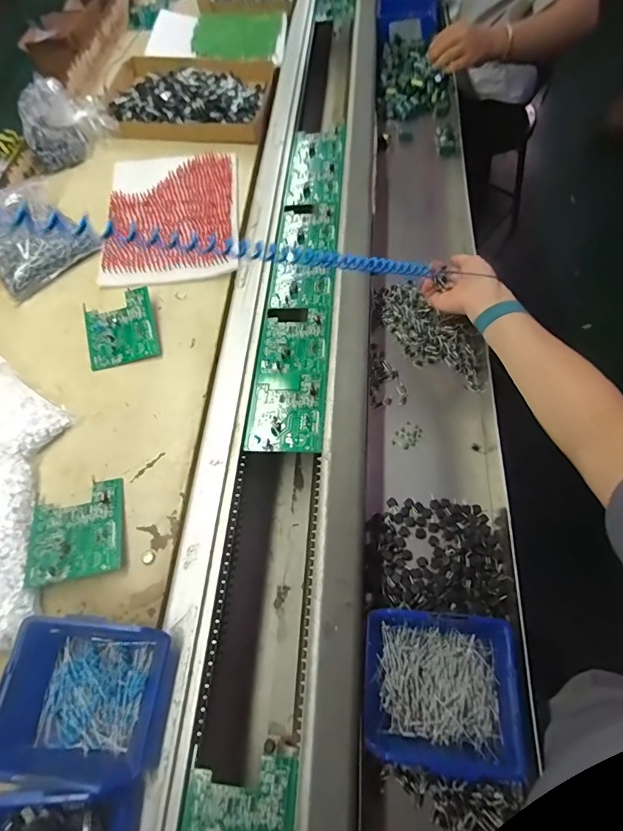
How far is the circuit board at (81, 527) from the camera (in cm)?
48.4
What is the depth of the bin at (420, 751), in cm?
39.9
